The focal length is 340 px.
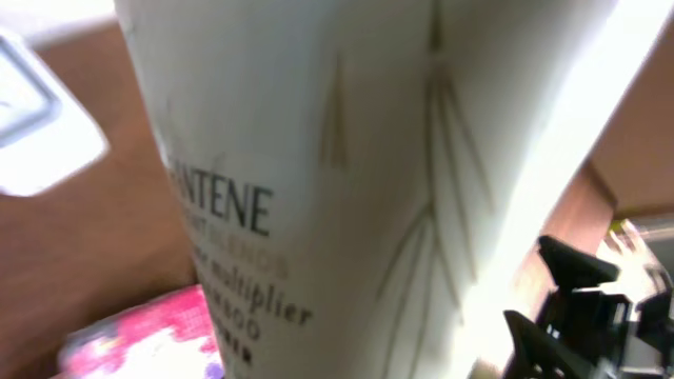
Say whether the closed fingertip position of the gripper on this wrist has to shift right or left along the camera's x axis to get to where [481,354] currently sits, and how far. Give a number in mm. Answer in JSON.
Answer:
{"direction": "right", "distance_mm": 211}

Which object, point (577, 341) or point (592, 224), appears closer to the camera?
point (577, 341)

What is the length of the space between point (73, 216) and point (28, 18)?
207 millimetres

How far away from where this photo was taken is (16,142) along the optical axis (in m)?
0.291

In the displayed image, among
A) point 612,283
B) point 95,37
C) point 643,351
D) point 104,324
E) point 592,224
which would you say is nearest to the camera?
point 104,324

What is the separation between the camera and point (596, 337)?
1.095ft

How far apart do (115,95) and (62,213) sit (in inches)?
5.72

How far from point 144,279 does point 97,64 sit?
256 millimetres

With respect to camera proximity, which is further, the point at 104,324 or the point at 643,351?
the point at 643,351

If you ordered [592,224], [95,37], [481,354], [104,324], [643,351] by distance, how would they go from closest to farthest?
[104,324]
[643,351]
[95,37]
[481,354]
[592,224]

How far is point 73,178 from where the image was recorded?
356 millimetres

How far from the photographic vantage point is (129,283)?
35.3 cm

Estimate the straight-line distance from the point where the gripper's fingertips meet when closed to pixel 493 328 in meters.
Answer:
0.515

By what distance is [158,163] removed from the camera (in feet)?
1.303

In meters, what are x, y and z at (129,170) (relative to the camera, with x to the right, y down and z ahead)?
(-0.235, -0.023, 0.382)

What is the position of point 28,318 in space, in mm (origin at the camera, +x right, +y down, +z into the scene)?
(-286, 119, 313)

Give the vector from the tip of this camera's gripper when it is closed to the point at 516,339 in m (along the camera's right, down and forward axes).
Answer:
(0.180, 0.116, 0.245)

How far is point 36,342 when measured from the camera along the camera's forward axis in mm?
311

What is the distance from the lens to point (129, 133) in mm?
392

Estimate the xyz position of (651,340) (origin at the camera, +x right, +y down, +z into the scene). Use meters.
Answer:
(0.284, 0.137, 0.308)

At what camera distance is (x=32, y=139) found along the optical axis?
0.297 metres

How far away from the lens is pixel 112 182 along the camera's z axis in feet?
1.218

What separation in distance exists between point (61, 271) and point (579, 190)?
0.893 meters

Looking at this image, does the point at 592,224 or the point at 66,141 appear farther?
the point at 592,224

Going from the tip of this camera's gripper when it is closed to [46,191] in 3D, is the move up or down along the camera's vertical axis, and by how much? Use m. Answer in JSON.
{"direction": "up", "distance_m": 0.033}

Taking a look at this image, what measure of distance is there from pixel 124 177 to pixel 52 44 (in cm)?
17.2

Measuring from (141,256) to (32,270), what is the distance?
91 mm
